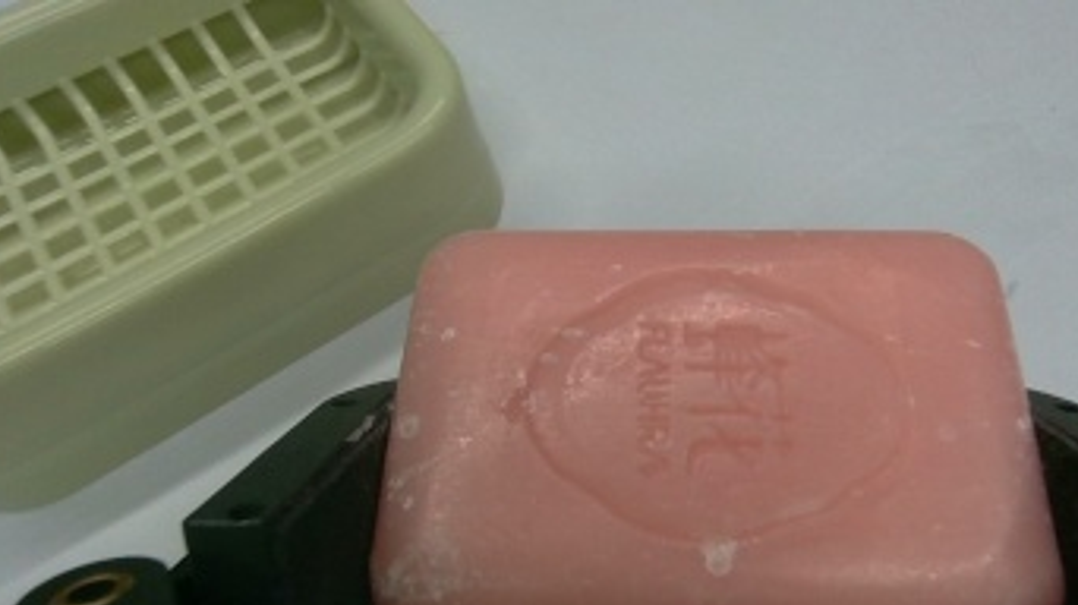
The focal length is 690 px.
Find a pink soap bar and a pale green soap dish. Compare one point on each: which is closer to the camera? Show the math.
Pink soap bar: pixel (713, 449), depth ≈ 7.3 cm
Pale green soap dish: pixel (222, 159), depth ≈ 14.1 cm
Depths: 7.3 < 14.1
Answer: pink soap bar
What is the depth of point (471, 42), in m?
0.177
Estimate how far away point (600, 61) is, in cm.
17.3
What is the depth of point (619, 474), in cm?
7.2
